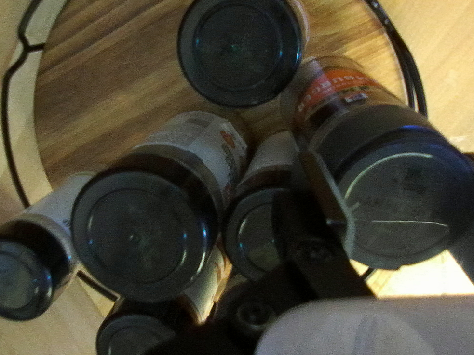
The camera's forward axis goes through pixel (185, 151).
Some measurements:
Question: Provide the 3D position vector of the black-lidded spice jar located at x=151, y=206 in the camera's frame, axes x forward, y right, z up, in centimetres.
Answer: (18.4, -1.2, -2.0)

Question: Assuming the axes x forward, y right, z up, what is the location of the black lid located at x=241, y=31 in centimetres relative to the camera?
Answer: (17.5, 1.9, 4.2)

